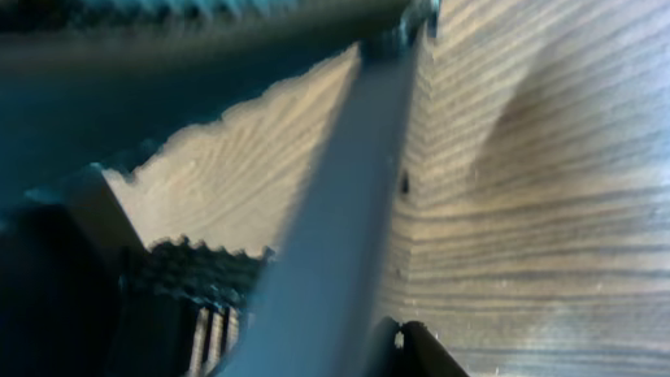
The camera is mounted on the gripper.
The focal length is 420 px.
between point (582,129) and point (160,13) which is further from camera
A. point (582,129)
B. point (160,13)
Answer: A
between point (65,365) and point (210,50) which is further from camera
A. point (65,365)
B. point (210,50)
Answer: A
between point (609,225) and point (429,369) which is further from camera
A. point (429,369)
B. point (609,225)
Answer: B
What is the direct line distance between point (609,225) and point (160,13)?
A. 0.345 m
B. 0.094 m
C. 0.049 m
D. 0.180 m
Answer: D
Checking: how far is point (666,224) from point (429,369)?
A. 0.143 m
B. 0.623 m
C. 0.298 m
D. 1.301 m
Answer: A
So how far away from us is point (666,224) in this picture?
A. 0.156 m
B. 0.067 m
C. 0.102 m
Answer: A
